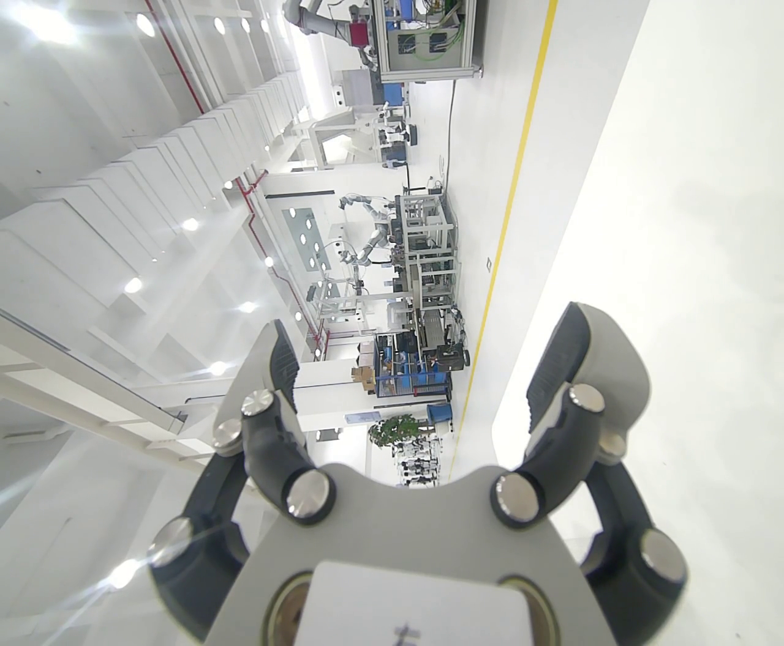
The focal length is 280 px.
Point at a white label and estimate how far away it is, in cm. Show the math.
Location: (355, 604)
Opposite edges: (305, 603), (526, 603)
Size in the image = 526 - 305 = 221 px
True size: about 3.7 cm
Distance = focal length * true size / size in the image = 280 * 3.7 / 221 = 4.7 cm
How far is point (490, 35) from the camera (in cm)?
228.1
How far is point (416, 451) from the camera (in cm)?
658.7
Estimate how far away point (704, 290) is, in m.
0.208
